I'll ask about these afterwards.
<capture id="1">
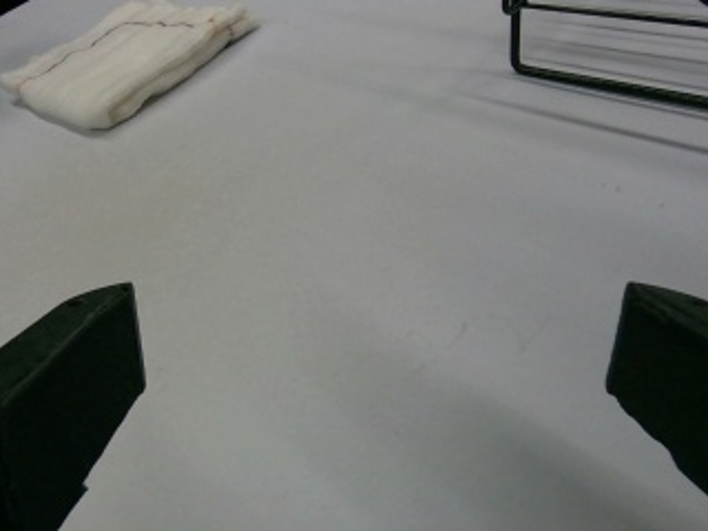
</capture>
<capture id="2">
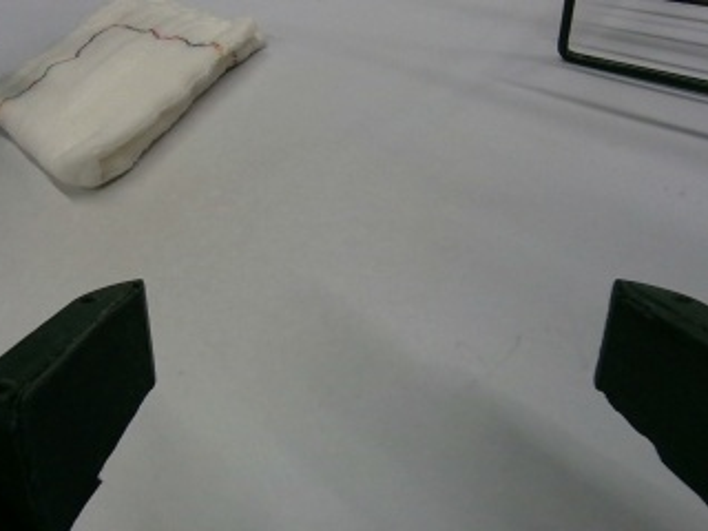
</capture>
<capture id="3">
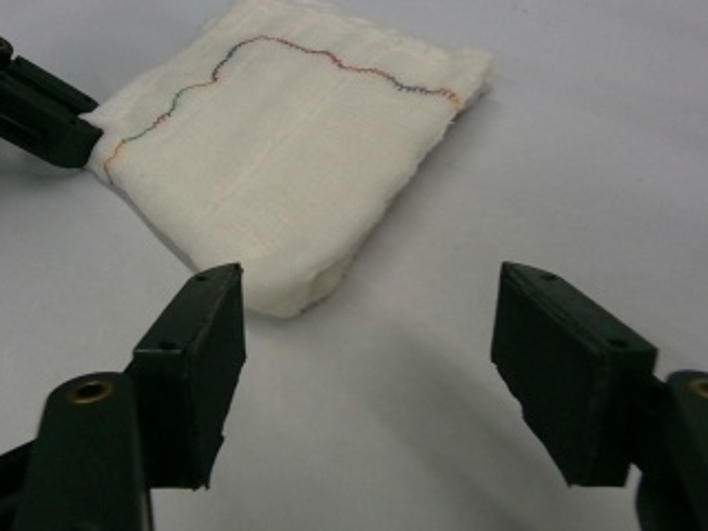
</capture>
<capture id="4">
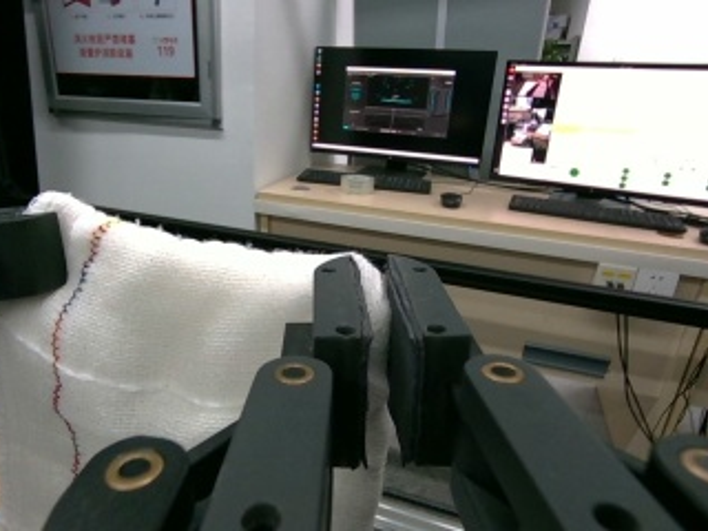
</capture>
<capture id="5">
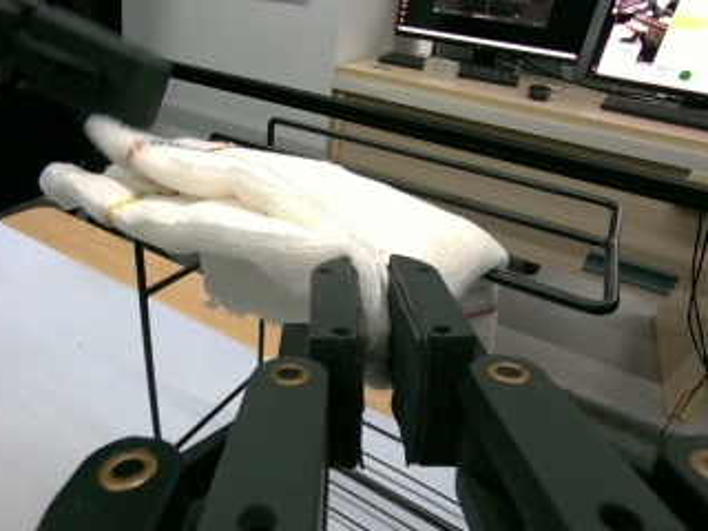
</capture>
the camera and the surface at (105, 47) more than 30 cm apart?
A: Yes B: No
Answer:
B
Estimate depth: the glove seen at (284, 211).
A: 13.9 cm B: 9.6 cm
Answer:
A
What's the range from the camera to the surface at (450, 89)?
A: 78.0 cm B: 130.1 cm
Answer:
B
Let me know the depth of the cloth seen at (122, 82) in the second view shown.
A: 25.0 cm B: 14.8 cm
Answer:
A
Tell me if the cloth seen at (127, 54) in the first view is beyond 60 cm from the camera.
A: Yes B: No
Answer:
B
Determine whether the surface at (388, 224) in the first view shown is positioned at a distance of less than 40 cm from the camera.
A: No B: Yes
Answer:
B
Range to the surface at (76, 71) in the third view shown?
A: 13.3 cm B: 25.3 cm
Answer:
B
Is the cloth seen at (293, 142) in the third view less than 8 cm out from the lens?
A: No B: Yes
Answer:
A
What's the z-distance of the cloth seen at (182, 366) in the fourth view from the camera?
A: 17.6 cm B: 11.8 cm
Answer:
B
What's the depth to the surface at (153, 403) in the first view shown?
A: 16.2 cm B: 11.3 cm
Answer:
A
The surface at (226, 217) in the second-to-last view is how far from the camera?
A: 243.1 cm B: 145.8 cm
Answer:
B
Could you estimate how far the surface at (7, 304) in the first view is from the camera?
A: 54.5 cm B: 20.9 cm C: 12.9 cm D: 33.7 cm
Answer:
B
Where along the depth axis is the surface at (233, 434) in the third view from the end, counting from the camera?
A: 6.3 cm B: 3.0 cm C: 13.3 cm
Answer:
C
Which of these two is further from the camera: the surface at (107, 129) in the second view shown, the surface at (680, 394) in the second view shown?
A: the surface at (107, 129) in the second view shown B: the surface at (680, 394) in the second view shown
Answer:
A
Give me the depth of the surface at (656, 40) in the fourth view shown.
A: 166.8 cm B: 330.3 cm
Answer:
B
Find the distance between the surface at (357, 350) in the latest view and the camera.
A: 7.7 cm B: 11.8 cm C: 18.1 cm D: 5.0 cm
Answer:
A
